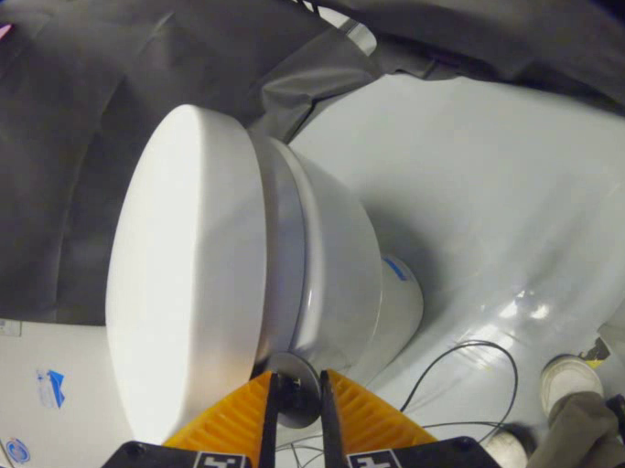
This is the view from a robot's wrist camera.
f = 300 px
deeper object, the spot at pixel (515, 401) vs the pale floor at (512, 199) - The pale floor at (512, 199)
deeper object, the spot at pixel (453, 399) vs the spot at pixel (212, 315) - The spot at pixel (453, 399)
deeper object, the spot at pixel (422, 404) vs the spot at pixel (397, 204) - The spot at pixel (397, 204)
